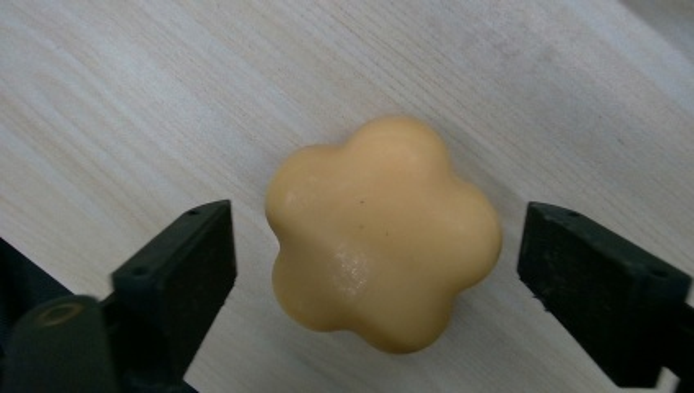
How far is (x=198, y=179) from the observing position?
133mm

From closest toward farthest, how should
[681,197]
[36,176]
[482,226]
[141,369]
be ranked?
[141,369]
[482,226]
[681,197]
[36,176]

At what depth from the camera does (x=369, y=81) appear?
11.8 centimetres

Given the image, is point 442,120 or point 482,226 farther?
point 442,120

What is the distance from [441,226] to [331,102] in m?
0.06

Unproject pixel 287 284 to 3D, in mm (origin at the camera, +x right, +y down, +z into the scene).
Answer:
(-17, 26, 107)

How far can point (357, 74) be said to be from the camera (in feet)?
0.39

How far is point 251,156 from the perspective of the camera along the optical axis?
0.13 metres

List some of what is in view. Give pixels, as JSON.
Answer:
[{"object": "orange flower-shaped soap", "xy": [385, 234]}]

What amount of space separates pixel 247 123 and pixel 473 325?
0.11 m

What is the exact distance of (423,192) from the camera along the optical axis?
3.70 inches

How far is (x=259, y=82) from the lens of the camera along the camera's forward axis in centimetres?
12.2

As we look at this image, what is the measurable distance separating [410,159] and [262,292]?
85 millimetres

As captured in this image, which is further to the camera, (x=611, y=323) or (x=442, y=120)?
(x=442, y=120)

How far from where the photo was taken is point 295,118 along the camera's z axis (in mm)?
124

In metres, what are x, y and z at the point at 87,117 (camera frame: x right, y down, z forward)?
(-0.096, -0.030, 0.131)

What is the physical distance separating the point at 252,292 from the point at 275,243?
0.079 ft

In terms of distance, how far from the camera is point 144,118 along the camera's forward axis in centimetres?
12.9
